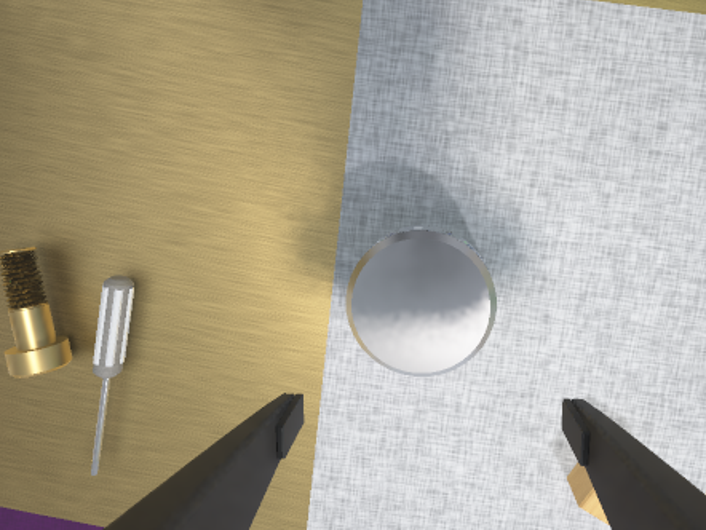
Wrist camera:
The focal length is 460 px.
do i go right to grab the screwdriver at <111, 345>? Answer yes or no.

no

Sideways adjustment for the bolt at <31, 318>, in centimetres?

24.3 cm to the left

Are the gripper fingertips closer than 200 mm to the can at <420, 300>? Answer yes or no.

yes

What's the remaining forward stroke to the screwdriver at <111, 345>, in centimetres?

14.0 cm

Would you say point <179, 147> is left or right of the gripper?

left

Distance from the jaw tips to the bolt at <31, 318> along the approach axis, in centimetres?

13.4 cm

